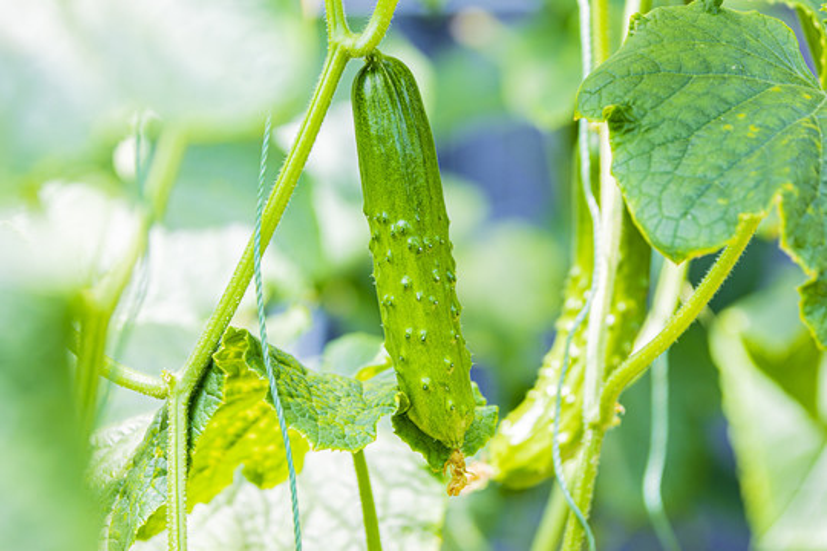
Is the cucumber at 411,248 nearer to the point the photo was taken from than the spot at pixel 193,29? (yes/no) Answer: no
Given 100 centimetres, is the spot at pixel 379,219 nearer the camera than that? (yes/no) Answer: yes
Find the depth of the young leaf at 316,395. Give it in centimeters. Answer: 55
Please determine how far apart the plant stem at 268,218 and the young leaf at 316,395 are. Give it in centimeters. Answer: 7
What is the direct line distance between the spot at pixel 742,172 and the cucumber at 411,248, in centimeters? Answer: 13
